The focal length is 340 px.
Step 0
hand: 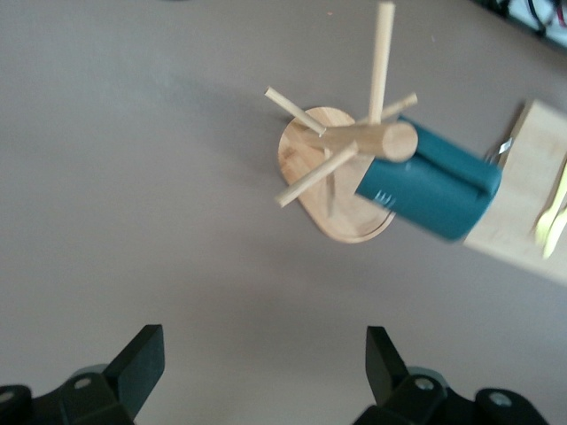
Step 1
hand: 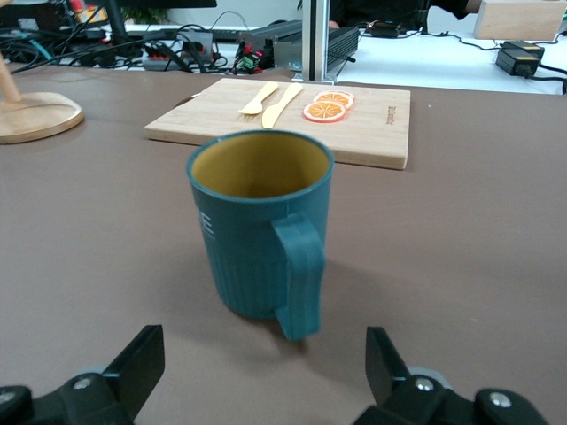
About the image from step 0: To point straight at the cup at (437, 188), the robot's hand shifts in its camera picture up.
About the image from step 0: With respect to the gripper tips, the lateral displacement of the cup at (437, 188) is 13 cm to the right.
